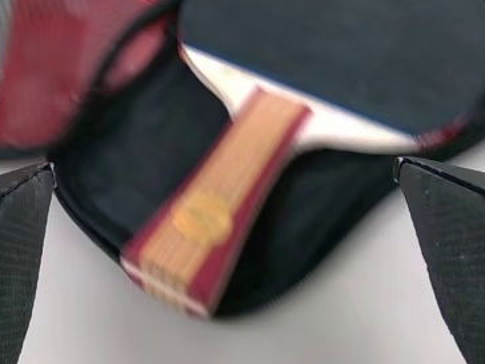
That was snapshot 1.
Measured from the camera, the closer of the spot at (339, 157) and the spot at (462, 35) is the spot at (339, 157).
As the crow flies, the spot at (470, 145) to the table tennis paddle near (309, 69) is 74mm.
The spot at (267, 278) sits 193mm from the camera.
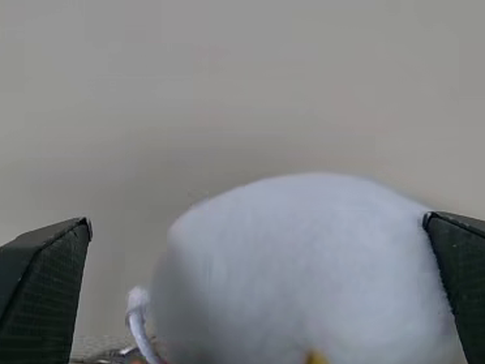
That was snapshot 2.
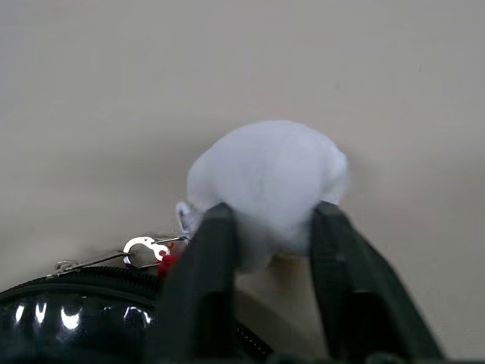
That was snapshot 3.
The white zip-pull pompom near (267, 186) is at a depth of 85mm.
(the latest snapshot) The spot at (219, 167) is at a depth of 93mm.
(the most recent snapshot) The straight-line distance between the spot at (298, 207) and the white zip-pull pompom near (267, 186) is 10mm.
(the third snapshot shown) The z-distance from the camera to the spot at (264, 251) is 84mm.
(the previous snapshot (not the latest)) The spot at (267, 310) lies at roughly 98mm from the camera.
